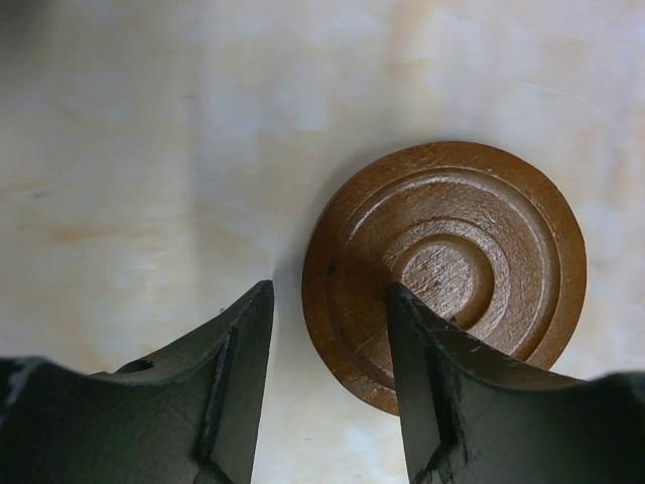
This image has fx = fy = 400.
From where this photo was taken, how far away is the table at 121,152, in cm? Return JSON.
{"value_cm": 14.7}
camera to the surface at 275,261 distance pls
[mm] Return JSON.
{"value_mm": 155}
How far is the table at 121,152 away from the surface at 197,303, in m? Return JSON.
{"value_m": 0.064}
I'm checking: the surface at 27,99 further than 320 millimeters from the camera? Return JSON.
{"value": false}
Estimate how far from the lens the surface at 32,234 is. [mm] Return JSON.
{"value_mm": 151}
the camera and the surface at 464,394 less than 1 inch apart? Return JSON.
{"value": false}
